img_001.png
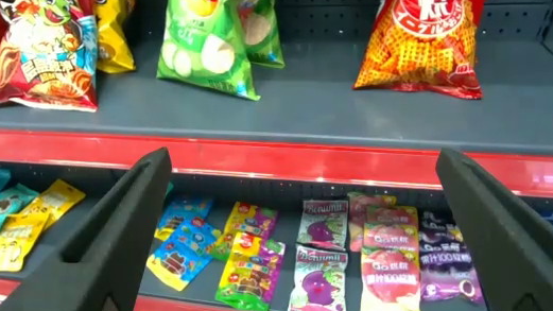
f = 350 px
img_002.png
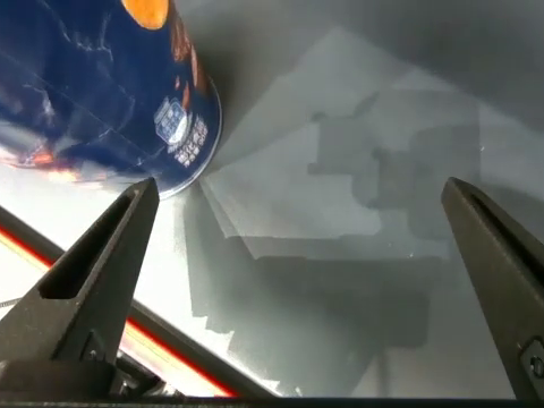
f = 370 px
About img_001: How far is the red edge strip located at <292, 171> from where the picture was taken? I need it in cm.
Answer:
About 36.4 cm.
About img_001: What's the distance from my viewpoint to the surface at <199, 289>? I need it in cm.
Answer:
About 67.4 cm.
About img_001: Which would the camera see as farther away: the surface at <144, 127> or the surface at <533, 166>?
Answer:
The surface at <144, 127>.
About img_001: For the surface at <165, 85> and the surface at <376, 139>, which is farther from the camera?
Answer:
The surface at <165, 85>.
